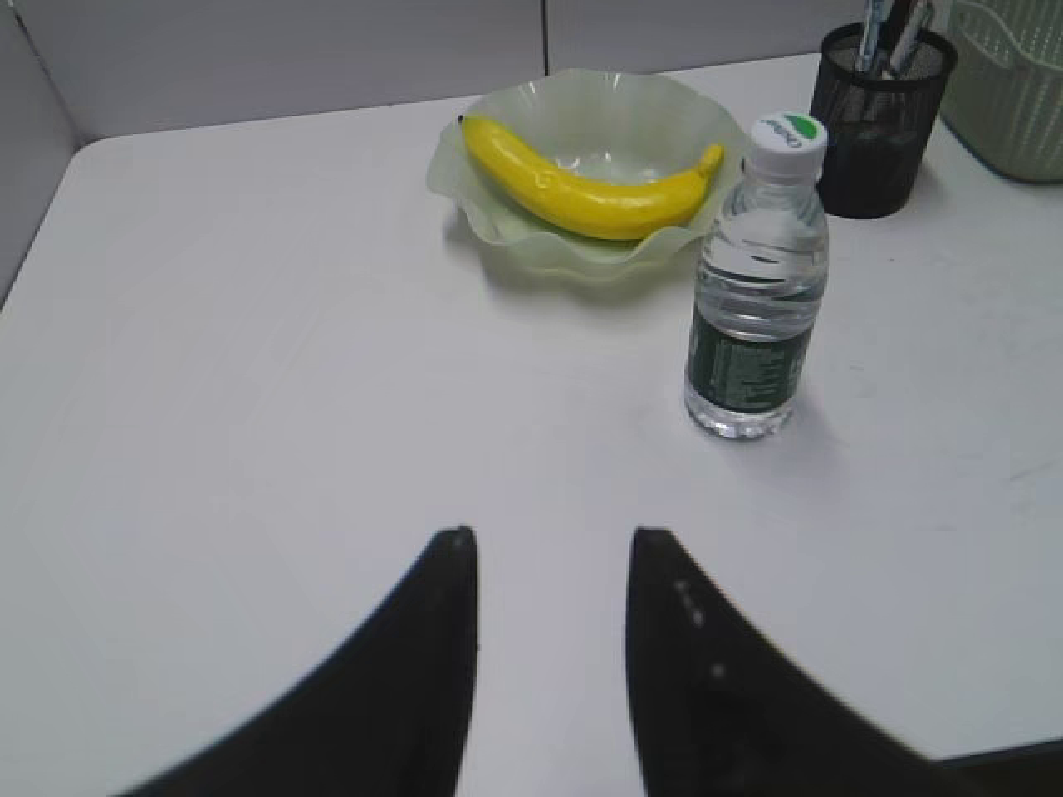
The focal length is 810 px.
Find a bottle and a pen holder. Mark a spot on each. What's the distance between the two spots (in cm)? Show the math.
Bottle: pixel (761, 264), depth ≈ 36.0 cm
Pen holder: pixel (876, 120), depth ≈ 51.5 cm
Gap in the image plane ≈ 15.8 cm
Depth gap = 51.5 − 36.0 = 15.5 cm
Straight-line distance = √(gap in the image plane² + depth gap²) = √(15.8² + 15.5²) = 22.1 cm
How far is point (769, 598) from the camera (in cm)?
37.6
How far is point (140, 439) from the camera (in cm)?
46.3
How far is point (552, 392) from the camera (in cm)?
47.0
